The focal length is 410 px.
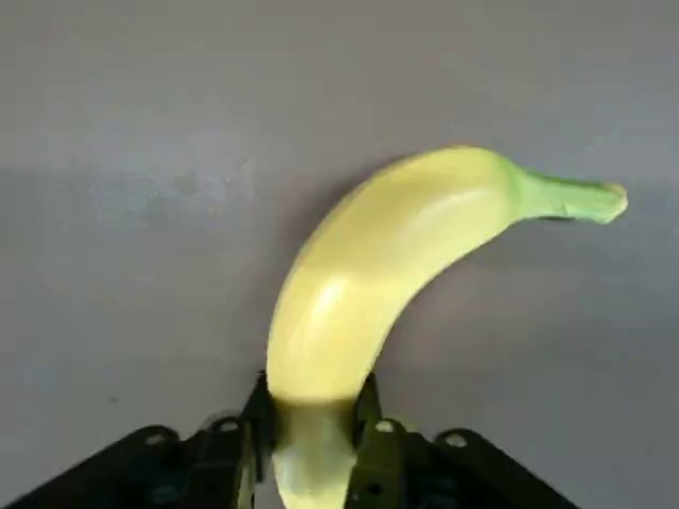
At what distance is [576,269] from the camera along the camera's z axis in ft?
0.50

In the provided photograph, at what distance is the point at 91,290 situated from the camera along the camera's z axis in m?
0.16

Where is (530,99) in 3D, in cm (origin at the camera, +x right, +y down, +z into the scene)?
(6.7, -5.7, 14.5)

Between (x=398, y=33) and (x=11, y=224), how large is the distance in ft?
0.54

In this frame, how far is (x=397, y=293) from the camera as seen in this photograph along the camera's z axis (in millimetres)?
124

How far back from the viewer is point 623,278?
15.2 cm

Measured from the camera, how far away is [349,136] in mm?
149

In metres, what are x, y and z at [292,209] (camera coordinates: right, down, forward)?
(-0.018, -0.019, 0.154)

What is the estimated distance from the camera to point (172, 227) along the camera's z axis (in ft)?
0.52

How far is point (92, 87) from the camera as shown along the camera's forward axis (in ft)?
0.49

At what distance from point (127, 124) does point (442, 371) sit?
0.15 meters

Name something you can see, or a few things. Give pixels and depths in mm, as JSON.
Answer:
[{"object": "banana", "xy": [393, 256], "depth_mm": 120}]

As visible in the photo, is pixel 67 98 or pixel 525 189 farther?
pixel 67 98

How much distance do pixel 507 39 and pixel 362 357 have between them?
0.12m

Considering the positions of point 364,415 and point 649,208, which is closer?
point 364,415

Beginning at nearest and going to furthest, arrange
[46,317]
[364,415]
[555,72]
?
[364,415] < [555,72] < [46,317]

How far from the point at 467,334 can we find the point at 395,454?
7.3 cm

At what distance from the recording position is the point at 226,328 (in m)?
0.16
